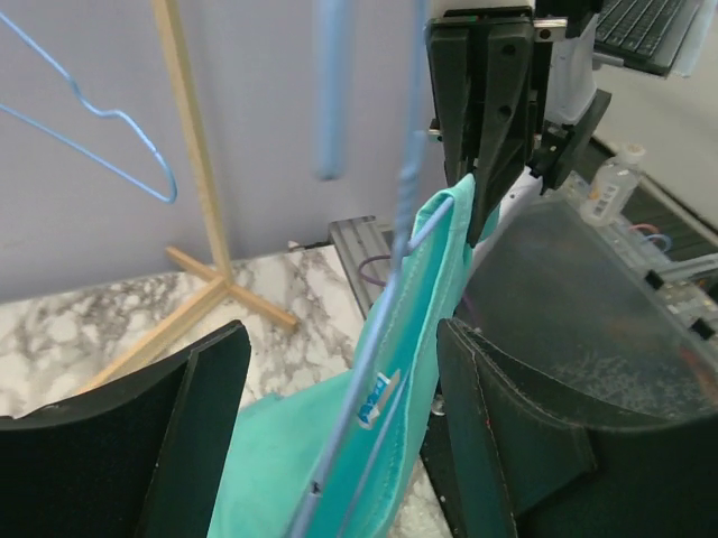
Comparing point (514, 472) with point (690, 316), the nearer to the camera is point (514, 472).
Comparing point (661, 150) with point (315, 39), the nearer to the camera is point (315, 39).
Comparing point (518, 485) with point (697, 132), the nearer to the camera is point (518, 485).
